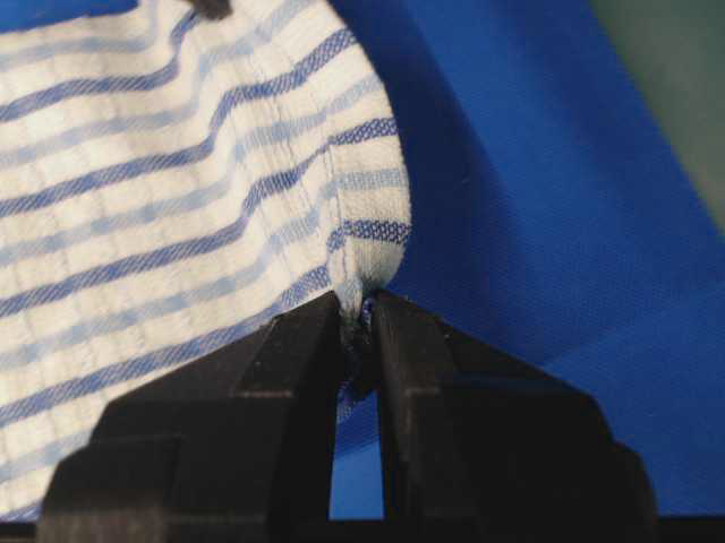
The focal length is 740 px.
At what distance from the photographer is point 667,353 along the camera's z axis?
0.216 m

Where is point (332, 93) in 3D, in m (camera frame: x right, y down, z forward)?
(-0.007, -0.049, 0.190)

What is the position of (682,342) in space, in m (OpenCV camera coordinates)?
(0.096, 0.018, 0.217)

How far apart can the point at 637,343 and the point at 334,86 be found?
0.375 feet

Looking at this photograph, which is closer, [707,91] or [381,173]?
[381,173]

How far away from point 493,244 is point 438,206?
0.065 feet

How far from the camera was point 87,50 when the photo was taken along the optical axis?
0.215m

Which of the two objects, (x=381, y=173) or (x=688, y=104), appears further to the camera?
(x=688, y=104)

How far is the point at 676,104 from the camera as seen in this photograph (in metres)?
0.239

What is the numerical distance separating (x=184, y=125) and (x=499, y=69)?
0.101 m

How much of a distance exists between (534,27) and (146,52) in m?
0.124

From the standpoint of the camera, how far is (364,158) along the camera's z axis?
0.179 meters

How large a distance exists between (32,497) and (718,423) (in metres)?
0.189

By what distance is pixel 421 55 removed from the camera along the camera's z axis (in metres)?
0.236

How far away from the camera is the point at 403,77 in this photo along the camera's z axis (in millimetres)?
233

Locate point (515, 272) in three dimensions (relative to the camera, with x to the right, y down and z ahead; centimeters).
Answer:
(4.7, -0.3, 21.8)

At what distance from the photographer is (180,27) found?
0.703 ft

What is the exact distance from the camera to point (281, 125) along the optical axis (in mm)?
198

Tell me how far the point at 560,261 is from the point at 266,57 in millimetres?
104

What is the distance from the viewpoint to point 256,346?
0.110 m
